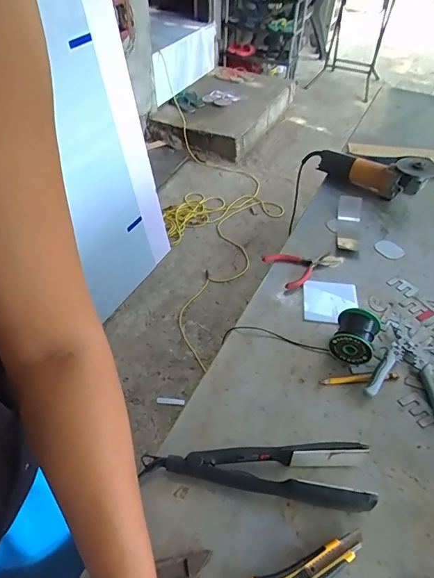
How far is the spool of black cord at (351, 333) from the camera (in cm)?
70.1
